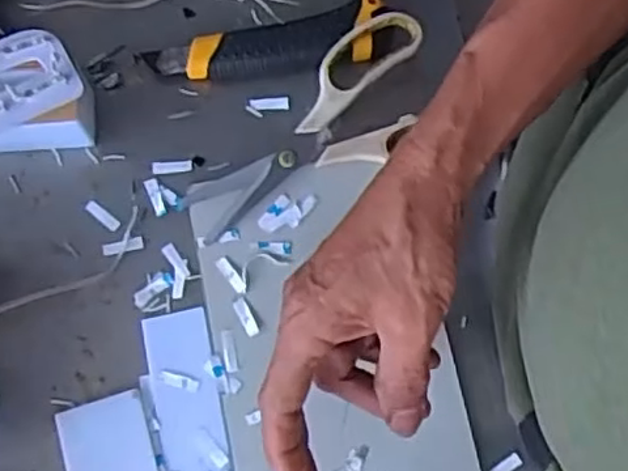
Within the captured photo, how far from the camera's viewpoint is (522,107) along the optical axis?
0.359m

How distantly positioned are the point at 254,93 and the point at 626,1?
0.821 feet

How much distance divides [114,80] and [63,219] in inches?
3.87

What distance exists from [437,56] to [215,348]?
0.789ft

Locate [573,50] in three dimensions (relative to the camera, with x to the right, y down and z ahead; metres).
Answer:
(0.116, -0.083, 0.359)

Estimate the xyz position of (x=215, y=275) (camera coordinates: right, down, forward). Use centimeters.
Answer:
(-6.1, 2.4, 50.1)

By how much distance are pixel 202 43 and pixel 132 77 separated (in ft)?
0.178

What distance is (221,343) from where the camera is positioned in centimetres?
48.9

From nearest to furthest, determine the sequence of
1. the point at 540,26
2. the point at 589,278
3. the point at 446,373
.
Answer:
the point at 589,278 → the point at 540,26 → the point at 446,373

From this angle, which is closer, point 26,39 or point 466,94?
point 466,94

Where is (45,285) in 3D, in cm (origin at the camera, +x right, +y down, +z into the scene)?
(-16.8, 3.1, 50.8)

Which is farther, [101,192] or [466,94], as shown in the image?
[101,192]

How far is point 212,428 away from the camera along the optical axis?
479mm

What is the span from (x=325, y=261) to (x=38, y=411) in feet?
0.771

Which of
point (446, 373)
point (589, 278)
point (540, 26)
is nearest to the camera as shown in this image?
point (589, 278)

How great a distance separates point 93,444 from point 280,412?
0.540 ft

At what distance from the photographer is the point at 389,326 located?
13.73 inches

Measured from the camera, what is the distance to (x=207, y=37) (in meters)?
0.523

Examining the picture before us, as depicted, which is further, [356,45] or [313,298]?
[356,45]

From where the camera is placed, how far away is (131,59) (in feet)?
1.761

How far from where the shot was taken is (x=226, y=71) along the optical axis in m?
0.528

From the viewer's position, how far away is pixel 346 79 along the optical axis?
1.723 ft

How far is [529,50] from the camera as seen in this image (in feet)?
1.152
